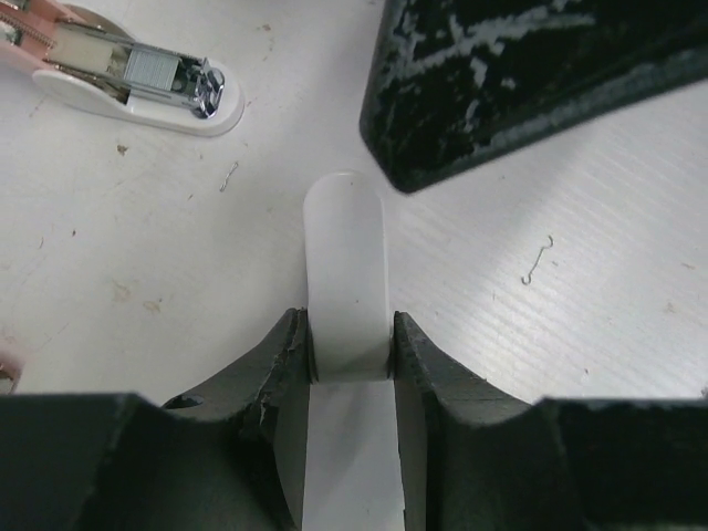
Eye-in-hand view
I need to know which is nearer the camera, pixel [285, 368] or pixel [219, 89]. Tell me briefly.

Pixel [285, 368], by the look of it.

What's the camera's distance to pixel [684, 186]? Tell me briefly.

It's about 166mm away.

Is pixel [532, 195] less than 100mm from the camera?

No.

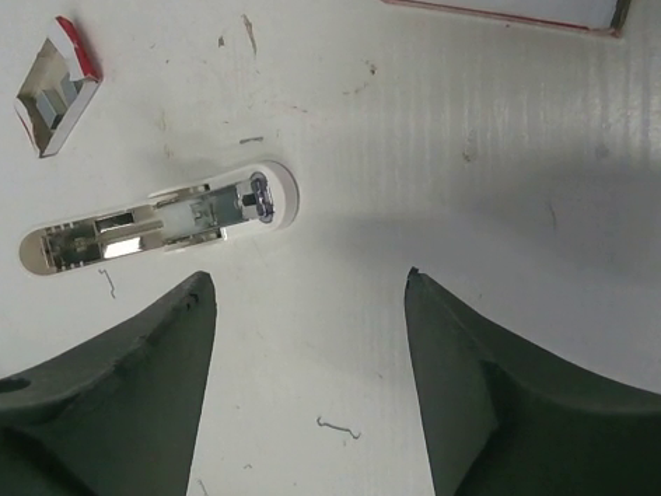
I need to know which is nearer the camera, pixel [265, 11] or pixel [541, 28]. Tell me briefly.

Pixel [541, 28], by the look of it.

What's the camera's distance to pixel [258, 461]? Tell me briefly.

It's about 256mm away.

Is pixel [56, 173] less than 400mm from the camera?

Yes.

